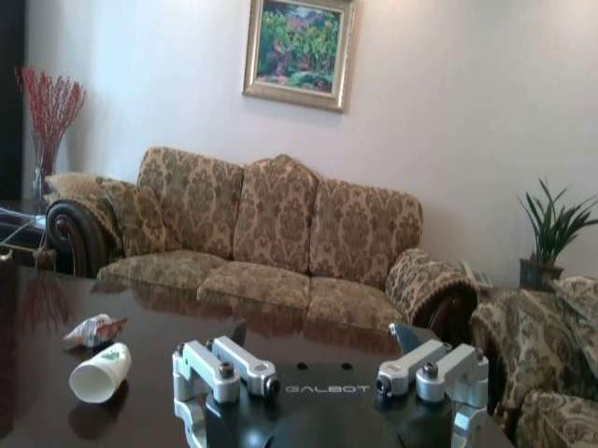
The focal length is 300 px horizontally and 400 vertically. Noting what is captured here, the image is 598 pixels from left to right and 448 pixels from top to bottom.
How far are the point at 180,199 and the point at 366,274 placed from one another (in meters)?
1.366

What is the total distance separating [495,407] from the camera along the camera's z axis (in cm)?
125.5

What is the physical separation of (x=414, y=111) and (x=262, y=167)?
124.7 cm

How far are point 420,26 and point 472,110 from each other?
0.642 meters

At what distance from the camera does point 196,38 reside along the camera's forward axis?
241.9 centimetres

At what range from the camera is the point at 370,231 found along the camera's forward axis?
2103 millimetres

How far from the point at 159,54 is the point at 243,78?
705 mm

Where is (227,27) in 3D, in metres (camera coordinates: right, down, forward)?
(-0.601, -1.209, 2.404)

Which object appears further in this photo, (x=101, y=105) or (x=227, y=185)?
(x=101, y=105)

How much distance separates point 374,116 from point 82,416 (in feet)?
7.539

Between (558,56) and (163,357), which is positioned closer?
(163,357)

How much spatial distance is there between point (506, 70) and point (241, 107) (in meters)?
2.092

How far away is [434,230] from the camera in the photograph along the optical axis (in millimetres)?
2437

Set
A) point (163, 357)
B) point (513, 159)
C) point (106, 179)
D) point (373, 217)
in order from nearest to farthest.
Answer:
point (163, 357)
point (106, 179)
point (373, 217)
point (513, 159)

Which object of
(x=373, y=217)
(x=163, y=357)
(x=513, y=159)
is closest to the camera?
(x=163, y=357)

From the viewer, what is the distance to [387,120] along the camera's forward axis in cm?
240.6

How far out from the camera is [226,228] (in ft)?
7.035

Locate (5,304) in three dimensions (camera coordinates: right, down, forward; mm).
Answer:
(-865, 165, 873)

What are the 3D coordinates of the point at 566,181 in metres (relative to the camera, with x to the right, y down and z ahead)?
(2.084, -0.283, 2.376)

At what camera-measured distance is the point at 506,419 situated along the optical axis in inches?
46.85

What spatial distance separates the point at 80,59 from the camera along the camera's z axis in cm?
246.5

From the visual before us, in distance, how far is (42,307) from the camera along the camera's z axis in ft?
2.932
